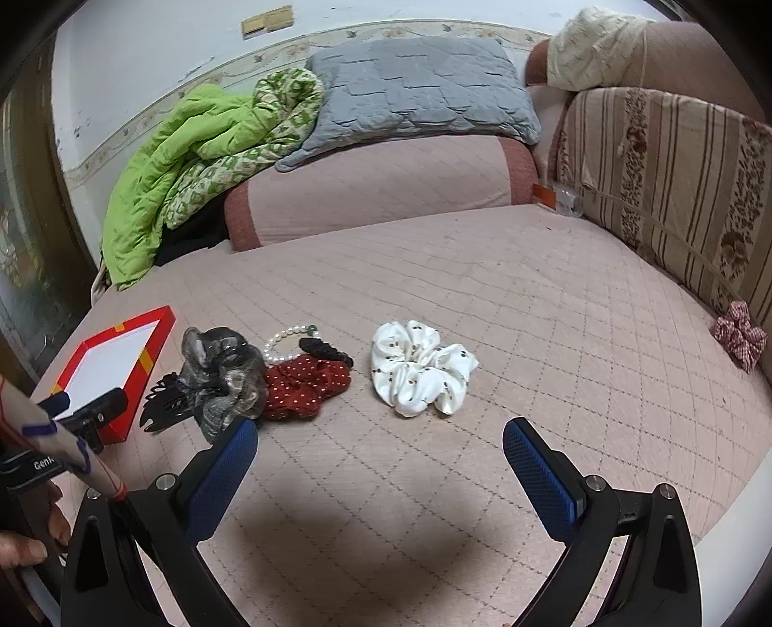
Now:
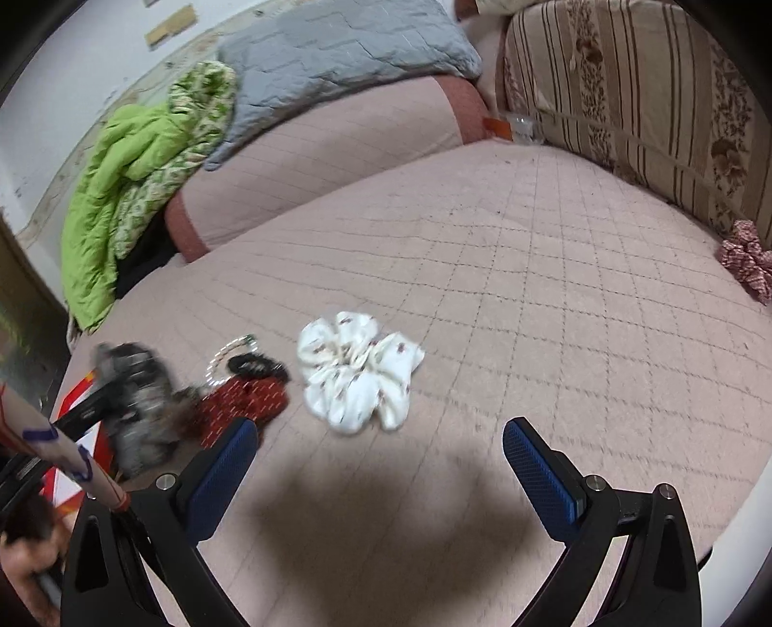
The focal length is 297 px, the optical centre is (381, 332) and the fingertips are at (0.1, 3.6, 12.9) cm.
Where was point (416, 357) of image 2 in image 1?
[472, 363]
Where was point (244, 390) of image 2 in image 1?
[315, 366]
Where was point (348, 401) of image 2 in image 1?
[419, 385]
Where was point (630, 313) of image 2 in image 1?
[631, 362]
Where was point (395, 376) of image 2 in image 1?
[458, 373]
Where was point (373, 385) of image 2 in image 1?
[439, 377]
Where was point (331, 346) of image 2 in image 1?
[403, 344]
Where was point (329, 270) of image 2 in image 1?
[390, 288]
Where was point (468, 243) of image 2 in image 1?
[511, 290]
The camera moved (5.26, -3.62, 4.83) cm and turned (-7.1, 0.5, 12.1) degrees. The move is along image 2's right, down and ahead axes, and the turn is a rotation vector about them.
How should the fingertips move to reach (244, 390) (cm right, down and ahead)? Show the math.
Match in image 1: (315, 366)
Lens distortion: too large to triangulate
Depth by eye: about 21.4 cm
Right of the camera: about -10.8 cm
Down from the camera: about 4.6 cm
From the fingertips = (right, down, depth) - fingertips = (-10.8, 4.6, 21.4) - (0.1, 3.6, 12.9) = (-10.9, 1.0, 8.5) cm
Between the fingers? no
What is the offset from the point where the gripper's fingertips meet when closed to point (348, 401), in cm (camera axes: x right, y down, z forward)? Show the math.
Match in image 1: (419, 385)
Lens distortion: small
Corrected for the turn = (419, 385) rotated by (7.1, -0.5, -12.1) degrees = (422, 339)
Parallax in x = 422 - 348 = 74 px
Pixels from centre = 422 - 381 = 41 px
Depth = (focal length * move right - pixels from centre * move ahead) / parallax = (297 * 5.26 - 41 * 4.83) / 74 = (1562.22 - 198.03) / 74 = 1364.19 / 74 = 18.4 cm
Right of the camera = (x - centre x) * depth / focal length = (348 - 381) * 18.4 / 297 = -2.0 cm
Down from the camera = (y - centre y) * depth / focal length = (401 - 332) * 18.4 / 297 = 4.3 cm
From the fingertips = (right, down, depth) - fingertips = (-2.0, 4.3, 18.4) - (0.1, 3.6, 12.9) = (-2.1, 0.7, 5.5) cm
Between the fingers? no
